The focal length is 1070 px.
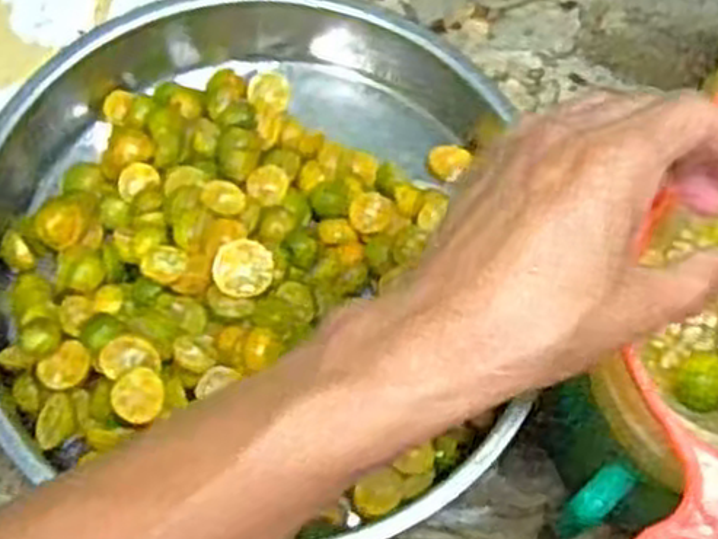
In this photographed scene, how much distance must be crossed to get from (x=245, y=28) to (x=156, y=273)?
18.4 cm

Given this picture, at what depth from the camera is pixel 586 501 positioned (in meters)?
0.473

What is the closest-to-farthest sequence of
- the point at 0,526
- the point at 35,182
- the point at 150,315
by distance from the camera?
the point at 0,526, the point at 150,315, the point at 35,182

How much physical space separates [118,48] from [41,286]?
0.491ft

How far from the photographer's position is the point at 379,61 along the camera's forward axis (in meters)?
0.620

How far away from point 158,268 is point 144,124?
0.099 metres

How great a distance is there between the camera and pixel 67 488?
335 mm

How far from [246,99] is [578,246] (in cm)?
34.7

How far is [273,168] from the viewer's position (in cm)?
60.9

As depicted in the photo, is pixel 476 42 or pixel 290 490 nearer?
pixel 290 490

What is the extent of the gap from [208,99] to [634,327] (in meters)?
0.356

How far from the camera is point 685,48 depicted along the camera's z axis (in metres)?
0.680

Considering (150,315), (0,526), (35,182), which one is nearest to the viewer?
(0,526)

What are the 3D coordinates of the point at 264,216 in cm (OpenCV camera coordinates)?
(-5.2, -2.9, 59.3)

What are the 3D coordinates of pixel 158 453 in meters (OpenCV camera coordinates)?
(-0.063, 0.057, 0.336)

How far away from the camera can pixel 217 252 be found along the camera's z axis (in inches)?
22.45

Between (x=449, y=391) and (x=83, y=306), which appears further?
(x=83, y=306)

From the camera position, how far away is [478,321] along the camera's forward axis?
331 mm

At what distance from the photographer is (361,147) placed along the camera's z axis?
0.638 metres

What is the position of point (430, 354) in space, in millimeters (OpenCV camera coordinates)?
(22, 26, 331)

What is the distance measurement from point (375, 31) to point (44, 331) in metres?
0.248

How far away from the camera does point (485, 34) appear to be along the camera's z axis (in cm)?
68.1

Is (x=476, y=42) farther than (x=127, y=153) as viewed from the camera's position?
Yes
